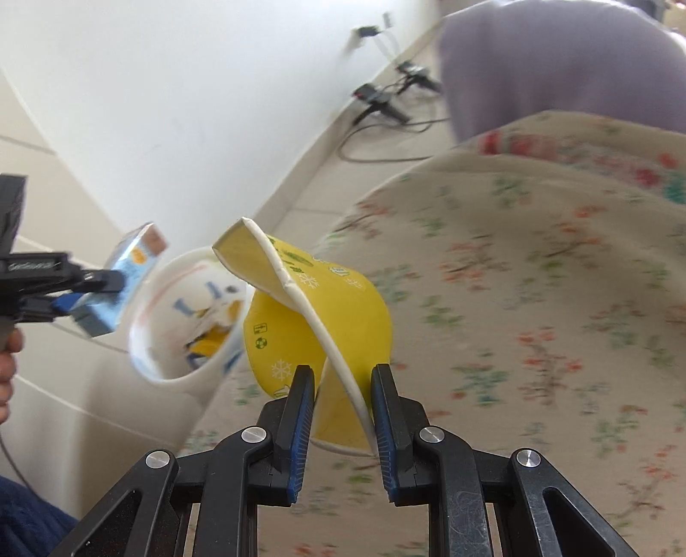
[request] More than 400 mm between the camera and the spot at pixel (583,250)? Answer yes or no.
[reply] no
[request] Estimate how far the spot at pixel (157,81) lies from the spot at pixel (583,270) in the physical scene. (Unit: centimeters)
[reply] 73.3 cm
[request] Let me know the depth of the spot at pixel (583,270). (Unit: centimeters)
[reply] 16.3 cm
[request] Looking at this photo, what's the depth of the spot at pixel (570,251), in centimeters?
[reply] 16.5 cm
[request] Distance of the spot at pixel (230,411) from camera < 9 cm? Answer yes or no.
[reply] no
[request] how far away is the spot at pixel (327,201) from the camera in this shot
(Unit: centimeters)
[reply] 86.2 cm
